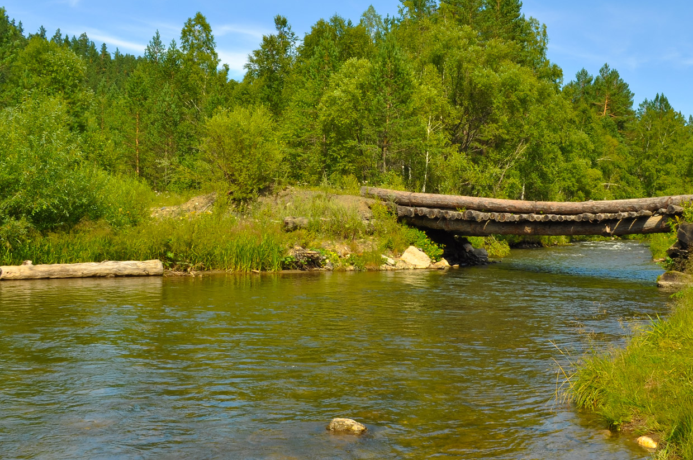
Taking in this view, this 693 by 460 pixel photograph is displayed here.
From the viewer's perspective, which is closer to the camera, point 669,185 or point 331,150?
point 331,150

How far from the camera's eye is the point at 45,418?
7.95 meters

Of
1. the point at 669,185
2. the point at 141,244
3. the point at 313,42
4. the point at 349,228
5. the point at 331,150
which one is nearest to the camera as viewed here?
the point at 141,244

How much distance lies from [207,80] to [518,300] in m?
45.9

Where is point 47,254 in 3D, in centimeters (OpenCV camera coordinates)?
(-964, 77, 2206)

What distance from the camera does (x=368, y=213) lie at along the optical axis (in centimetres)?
2880

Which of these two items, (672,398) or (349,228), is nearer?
(672,398)

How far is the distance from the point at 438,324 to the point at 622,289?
924 centimetres

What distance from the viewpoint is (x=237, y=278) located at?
76.5 feet

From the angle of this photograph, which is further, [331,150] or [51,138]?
[331,150]

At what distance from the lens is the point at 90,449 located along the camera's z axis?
6975 millimetres

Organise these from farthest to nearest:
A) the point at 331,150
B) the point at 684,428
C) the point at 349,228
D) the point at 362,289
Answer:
the point at 331,150, the point at 349,228, the point at 362,289, the point at 684,428

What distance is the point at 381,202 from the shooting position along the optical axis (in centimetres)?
2936

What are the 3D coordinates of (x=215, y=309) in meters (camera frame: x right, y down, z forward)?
(-3.10, 1.91, 15.87)

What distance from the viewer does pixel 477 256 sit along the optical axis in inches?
1259

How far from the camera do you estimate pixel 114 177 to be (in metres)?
27.0

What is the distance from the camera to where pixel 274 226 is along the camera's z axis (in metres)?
26.9

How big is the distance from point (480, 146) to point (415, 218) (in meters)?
20.5

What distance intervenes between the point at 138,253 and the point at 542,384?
1773 centimetres

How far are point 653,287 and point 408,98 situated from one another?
2292 centimetres

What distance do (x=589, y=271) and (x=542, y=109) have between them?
2378 cm

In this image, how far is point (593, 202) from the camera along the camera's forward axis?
86.5 feet

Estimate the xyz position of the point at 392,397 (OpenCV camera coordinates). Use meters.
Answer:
(0.63, 2.26, 8.73)
